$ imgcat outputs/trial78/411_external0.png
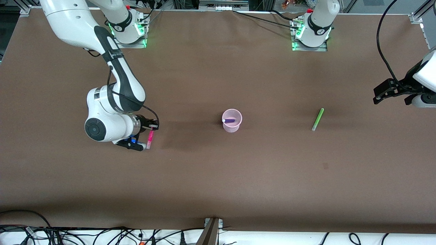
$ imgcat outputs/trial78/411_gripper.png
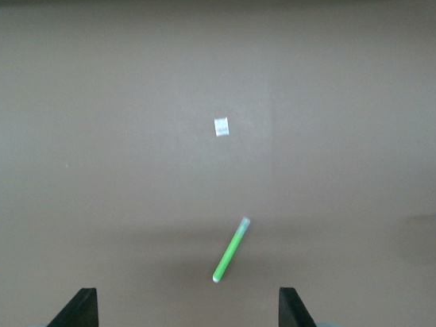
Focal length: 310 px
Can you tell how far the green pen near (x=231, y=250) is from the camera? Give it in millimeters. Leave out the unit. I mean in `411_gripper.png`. 563
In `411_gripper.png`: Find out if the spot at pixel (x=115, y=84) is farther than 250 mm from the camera Yes.
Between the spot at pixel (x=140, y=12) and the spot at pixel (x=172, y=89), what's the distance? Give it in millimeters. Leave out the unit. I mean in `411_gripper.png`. 155
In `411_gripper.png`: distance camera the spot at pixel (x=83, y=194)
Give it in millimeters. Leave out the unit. 576
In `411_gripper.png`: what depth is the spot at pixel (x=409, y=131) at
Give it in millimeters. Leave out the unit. 572
